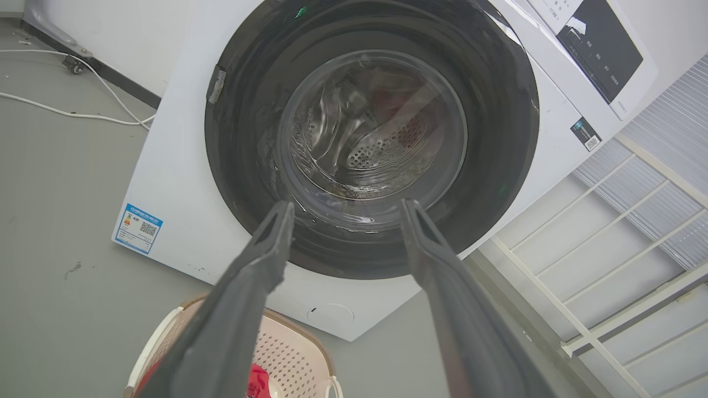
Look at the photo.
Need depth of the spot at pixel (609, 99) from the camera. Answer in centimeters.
41.1 cm
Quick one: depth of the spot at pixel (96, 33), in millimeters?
851 mm
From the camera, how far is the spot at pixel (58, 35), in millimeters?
817 mm
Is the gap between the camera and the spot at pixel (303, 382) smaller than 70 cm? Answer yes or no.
yes
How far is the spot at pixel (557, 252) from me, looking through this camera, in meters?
1.818 m
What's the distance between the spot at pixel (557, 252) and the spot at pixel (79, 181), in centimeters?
242.0 cm
